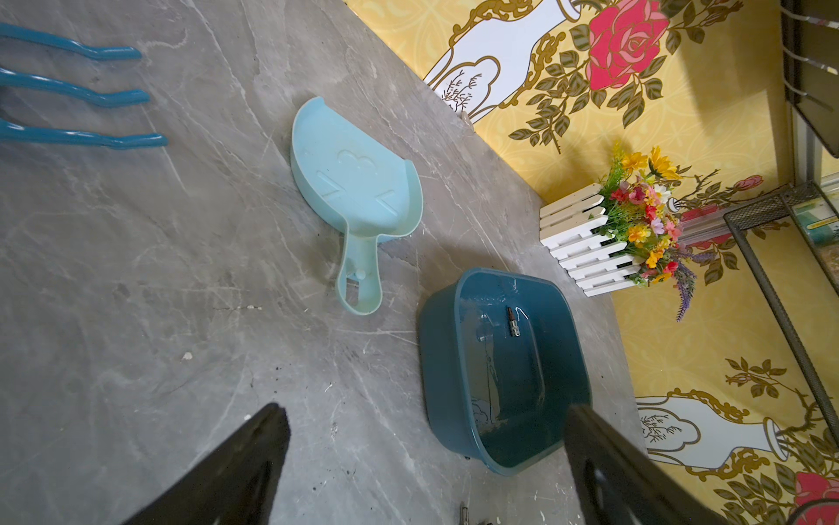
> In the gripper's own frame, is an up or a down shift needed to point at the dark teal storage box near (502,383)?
down
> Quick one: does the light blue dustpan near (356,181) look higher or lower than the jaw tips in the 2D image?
higher
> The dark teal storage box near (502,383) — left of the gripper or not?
no
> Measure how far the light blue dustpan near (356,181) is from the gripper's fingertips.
~25.0cm
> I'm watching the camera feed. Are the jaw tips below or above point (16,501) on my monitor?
above
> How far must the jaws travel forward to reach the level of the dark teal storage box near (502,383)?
~19.5cm
